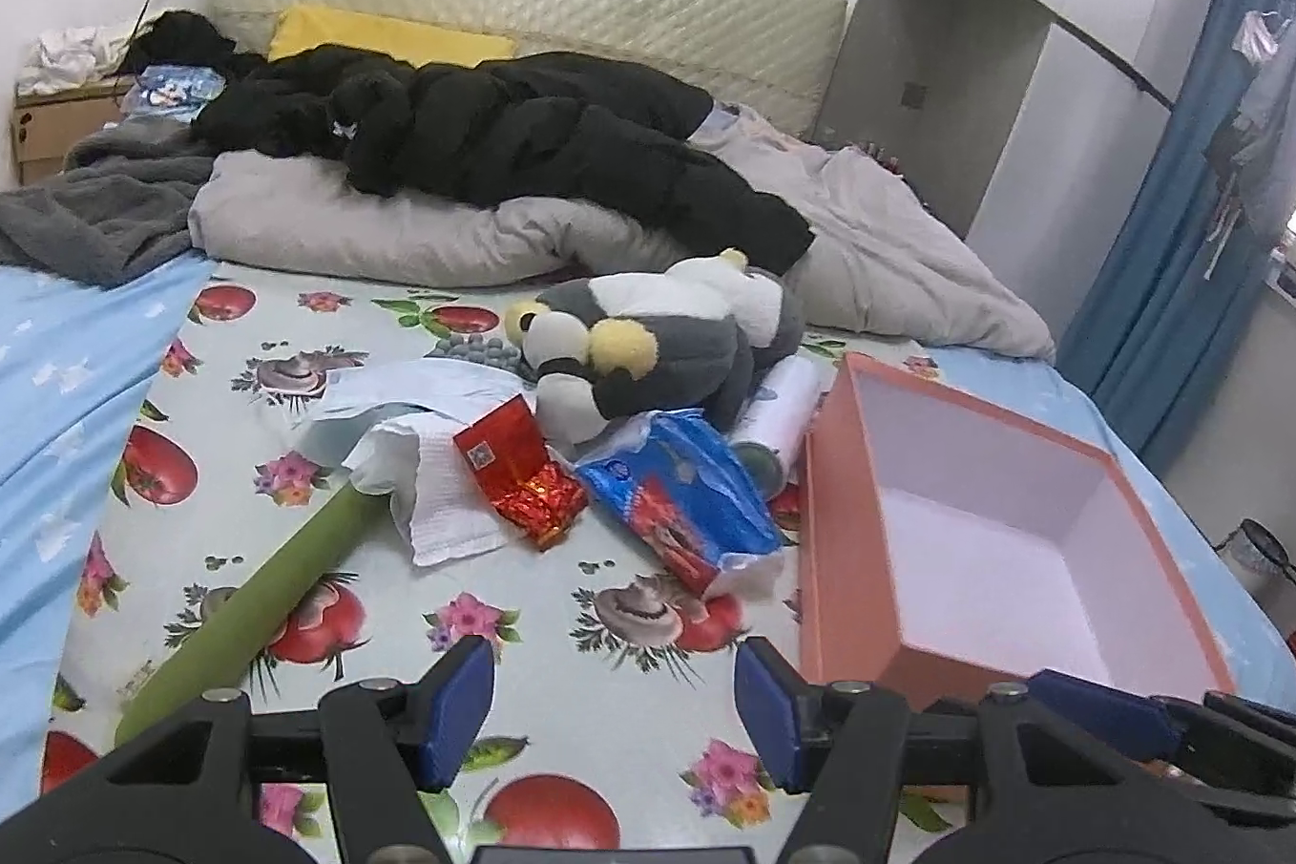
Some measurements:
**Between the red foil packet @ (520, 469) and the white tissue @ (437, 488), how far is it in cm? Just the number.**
6.2

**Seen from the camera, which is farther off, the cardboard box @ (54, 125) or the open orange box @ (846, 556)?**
cardboard box

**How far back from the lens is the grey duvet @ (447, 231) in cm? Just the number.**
74.1

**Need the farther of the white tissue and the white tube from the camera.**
white tube

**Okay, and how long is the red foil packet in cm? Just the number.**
9.5

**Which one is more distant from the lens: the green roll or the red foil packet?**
red foil packet

